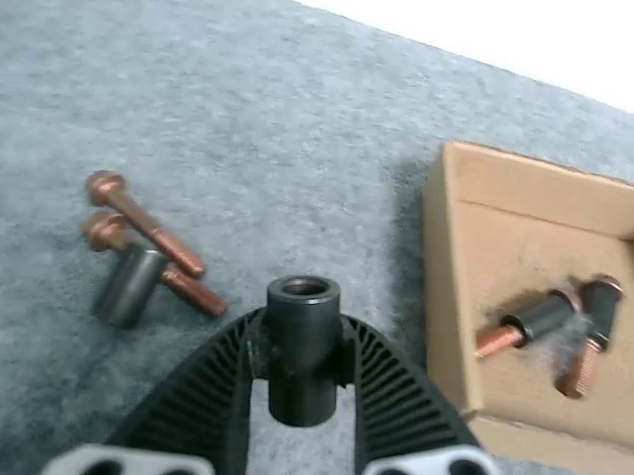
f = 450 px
<question>When adding a border on one side to centre the box @ (516, 225), which side is left without a border, left or right?</question>
<answer>left</answer>
<question>Could the gripper sweep through the whole right half of the photo and hit the bolt @ (104, 185)?</question>
<answer>no</answer>
<question>If you covered the half of the photo that does show the part of the box @ (516, 225), which half would stay visible, right or left?</question>
<answer>left</answer>
<question>For a person standing where the camera is and facing the same way, which hand, right or left, is nearer to the bolt @ (104, 185)?</question>
<answer>left</answer>
